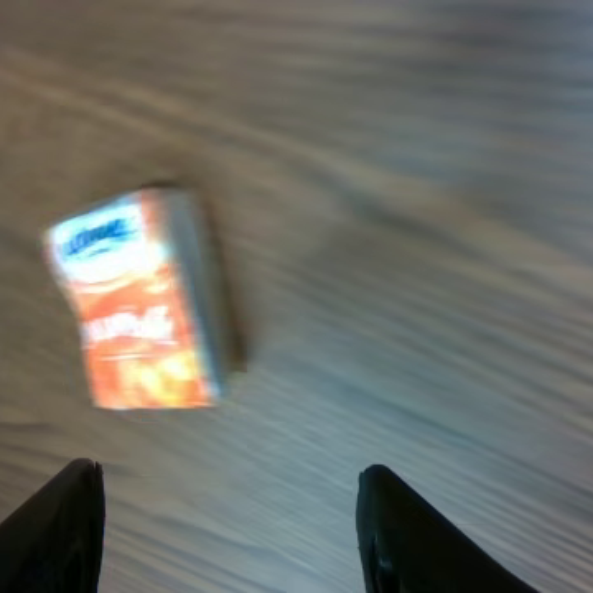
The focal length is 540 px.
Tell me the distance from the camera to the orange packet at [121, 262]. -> 17.4 centimetres.
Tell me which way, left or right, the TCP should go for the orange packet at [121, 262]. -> Left.
